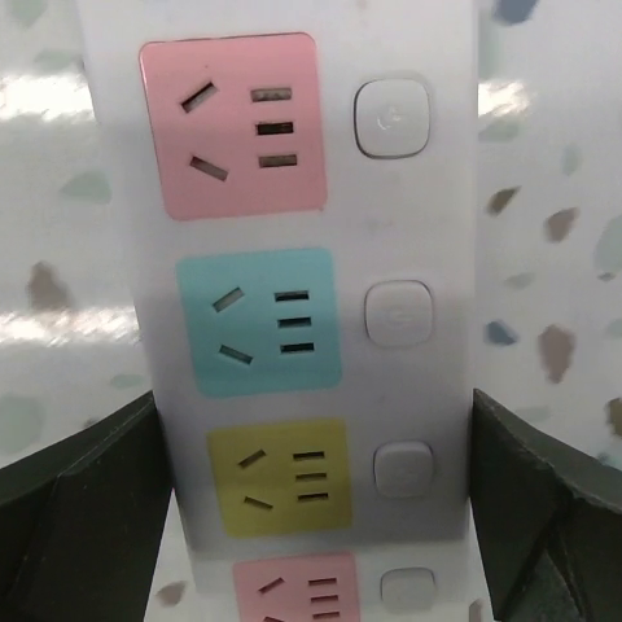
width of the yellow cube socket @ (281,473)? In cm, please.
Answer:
about 3.2 cm
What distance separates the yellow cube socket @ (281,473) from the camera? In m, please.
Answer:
about 0.119 m
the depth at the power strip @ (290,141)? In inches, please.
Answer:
about 3.8 in
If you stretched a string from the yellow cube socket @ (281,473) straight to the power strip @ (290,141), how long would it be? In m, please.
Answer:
about 0.074 m
